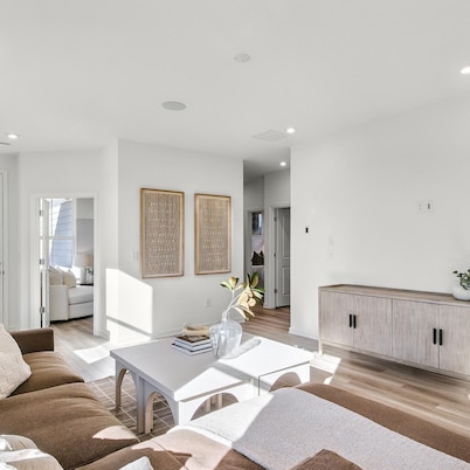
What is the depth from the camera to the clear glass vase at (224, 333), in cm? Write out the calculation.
Edges: (225, 310), (225, 356)
Physical size parallel to the image plane ~ 33.3 cm
Size in pixels = 356 - 310 = 46 px
Focal length ~ 390 px
Distance = focal length * physical size / size in pixels = 390 * 33.3 / 46 = 282.3 cm
